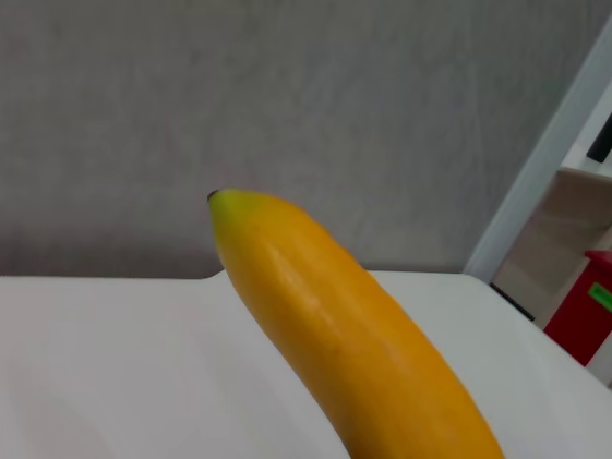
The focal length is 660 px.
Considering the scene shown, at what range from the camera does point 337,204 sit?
0.66 meters

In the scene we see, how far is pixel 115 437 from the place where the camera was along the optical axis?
1.275ft

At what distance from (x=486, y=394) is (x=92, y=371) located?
334mm

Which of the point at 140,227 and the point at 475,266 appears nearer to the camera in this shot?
the point at 140,227

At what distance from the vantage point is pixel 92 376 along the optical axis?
42.3 cm

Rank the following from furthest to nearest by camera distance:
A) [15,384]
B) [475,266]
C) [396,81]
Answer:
[475,266] → [396,81] → [15,384]

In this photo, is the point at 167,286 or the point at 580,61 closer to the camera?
the point at 167,286

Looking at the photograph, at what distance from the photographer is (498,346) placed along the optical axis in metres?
0.67

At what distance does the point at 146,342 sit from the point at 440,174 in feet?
1.22

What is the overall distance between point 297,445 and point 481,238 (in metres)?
0.45

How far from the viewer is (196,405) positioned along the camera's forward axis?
0.44 meters

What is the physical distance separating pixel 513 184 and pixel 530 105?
0.10 meters

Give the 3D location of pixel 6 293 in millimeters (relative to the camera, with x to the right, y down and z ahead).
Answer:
(-205, 44, 456)

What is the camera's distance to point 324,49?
542 millimetres

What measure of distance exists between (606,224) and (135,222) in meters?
1.72

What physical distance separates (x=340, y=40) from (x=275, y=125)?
0.09 m

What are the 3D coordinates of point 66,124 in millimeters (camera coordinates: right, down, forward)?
(-173, -75, 481)

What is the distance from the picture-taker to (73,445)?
1.222ft

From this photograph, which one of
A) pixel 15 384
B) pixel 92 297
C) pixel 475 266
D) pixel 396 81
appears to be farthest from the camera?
pixel 475 266

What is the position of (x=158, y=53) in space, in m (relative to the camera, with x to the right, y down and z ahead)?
(-0.105, -0.126, 0.478)

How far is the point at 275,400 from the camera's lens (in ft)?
1.55

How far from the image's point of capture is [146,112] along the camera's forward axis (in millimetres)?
506

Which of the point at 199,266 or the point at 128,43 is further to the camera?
the point at 199,266
